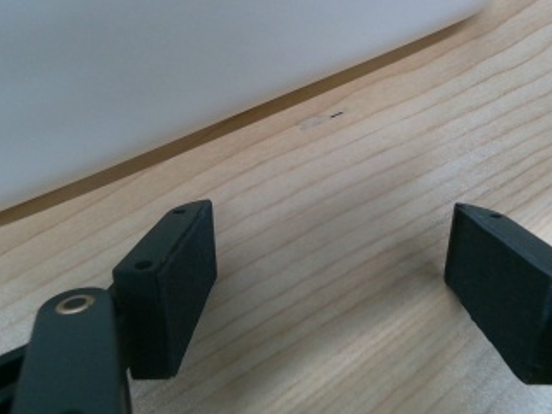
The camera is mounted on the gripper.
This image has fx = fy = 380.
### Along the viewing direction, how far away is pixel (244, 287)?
Approx. 10.5 centimeters

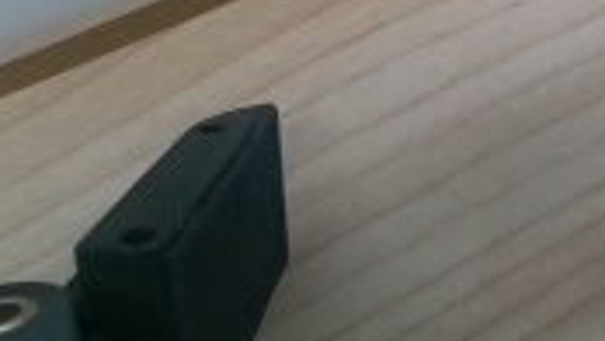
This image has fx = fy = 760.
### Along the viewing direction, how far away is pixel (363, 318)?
Approx. 10.4 centimeters

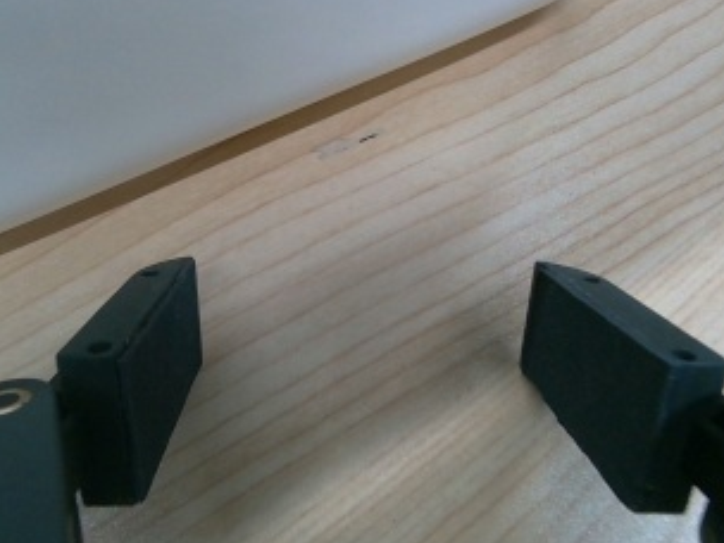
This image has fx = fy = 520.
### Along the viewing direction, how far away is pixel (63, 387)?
Approx. 6.2 centimeters

